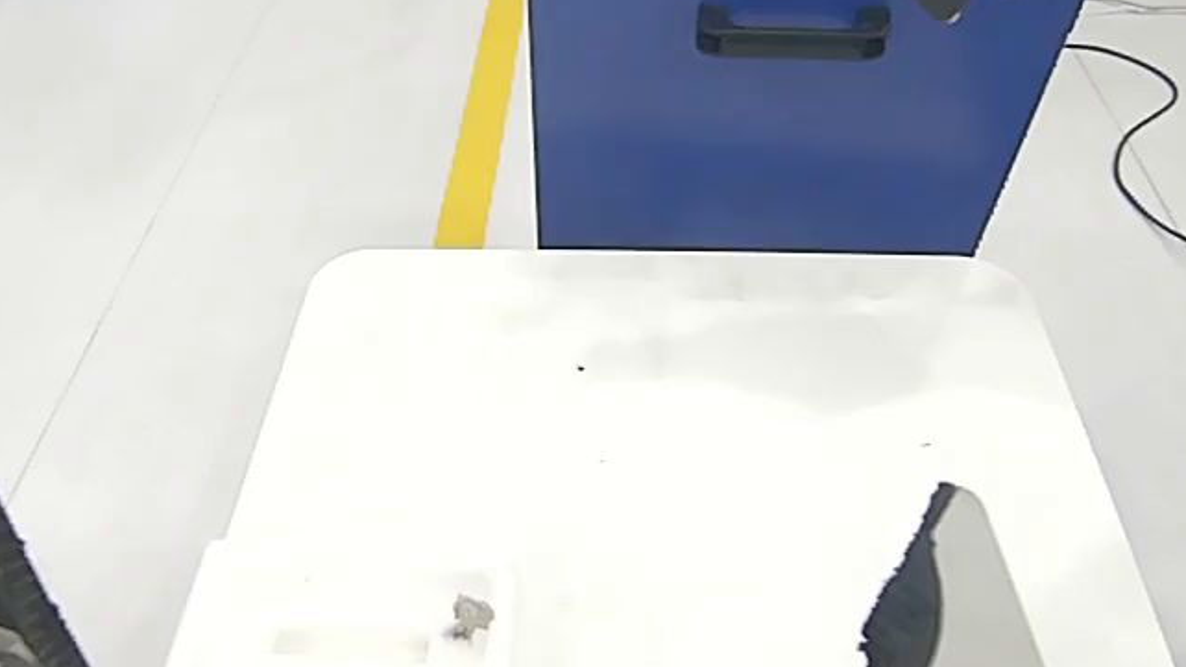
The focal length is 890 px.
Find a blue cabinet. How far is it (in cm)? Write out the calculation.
Position in the image: (797, 97)
Endpoints: (531, 58), (1054, 65)
Apparent size = √((1054 - 531)² + (65 - 58)²) = 523 px
True size ≈ 40.2 cm
Depth = focal length × true size / apparent size = 890 × 40.2 / 523 = 68.4 cm
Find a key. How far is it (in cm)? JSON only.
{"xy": [466, 618], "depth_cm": 52.2}
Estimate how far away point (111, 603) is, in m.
1.287
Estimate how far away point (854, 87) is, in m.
0.690
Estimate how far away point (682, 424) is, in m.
0.645
